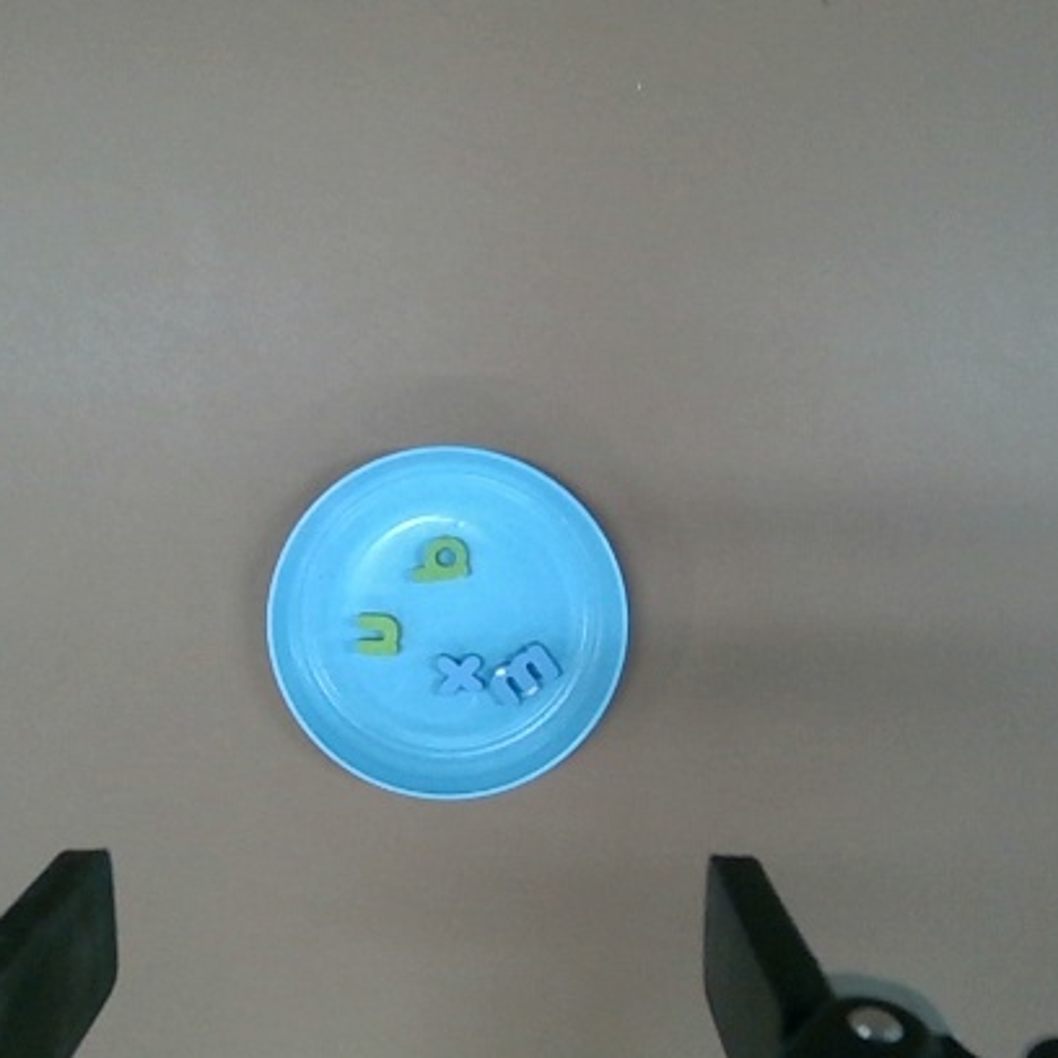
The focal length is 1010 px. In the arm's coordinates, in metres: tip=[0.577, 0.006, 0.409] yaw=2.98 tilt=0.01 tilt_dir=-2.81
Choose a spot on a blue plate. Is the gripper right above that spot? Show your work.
Blue plate: at (449, 587)
Where the gripper would land: (448, 581)
Gap right in the picture: about 0.001 m
Gap up in the picture: about -0.004 m
Picture right, in the arm's axes = (cos(yaw), sin(yaw)) = (cos(2.98), sin(2.98)) = (-0.987, 0.161)
Picture up, in the arm's axes = (-sin(yaw), cos(yaw)) = (-0.161, -0.987)
Move = gap right * picture right + gap up * picture up = 0.001 * (-0.987, 0.161) + (-0.004) * (-0.161, -0.987) = (0.000, 0.004) m
New position = tip + move = (0.577, 0.006) + (0.000, 0.004) = (0.577, 0.010) m
Length of the move = sqrt(0.000^2 + 0.004^2) = 0.004 m
Lined up (within 0.02 m)? 0.004 < 0.02, so yes
